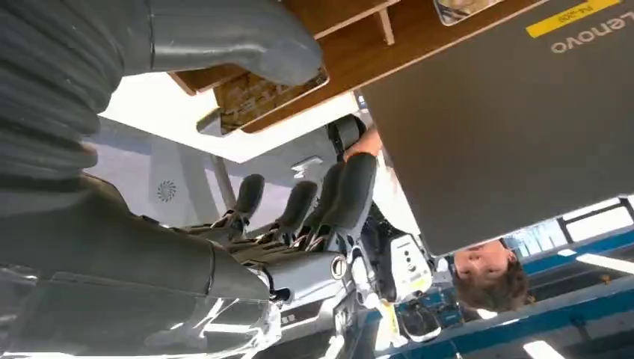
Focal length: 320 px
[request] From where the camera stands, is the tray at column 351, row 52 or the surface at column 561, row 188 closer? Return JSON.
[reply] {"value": "tray at column 351, row 52"}
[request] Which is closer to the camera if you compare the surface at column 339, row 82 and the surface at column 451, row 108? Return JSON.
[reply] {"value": "surface at column 339, row 82"}
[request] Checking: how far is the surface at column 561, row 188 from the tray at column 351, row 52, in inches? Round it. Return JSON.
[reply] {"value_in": 7}
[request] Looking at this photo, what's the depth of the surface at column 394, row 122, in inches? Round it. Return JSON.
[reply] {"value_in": 11}
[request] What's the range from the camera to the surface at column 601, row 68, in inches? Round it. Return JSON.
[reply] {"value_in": 9}
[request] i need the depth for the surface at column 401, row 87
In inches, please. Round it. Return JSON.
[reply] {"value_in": 11}
